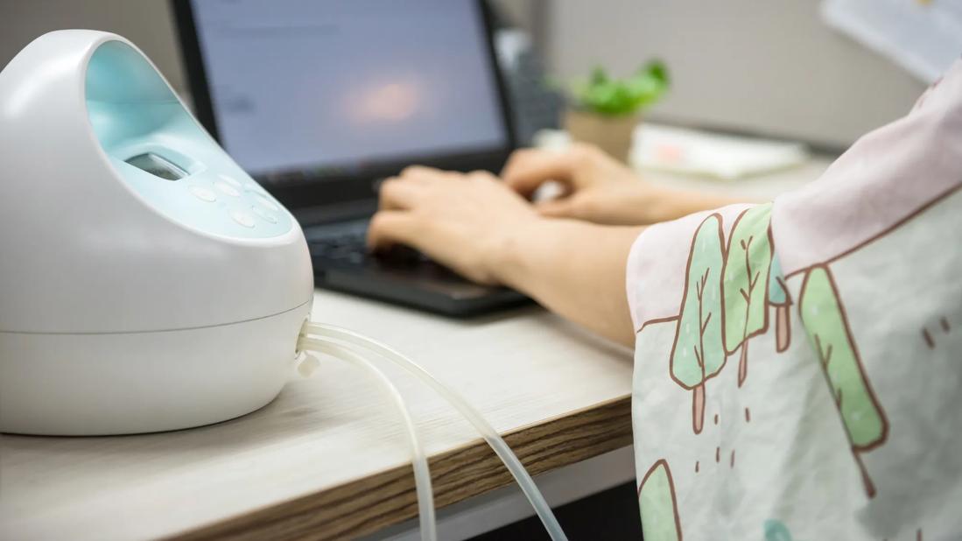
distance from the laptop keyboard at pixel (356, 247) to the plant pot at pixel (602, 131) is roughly 0.43 m
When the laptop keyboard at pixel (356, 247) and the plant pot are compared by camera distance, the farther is the plant pot.
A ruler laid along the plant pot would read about 0.07 m.
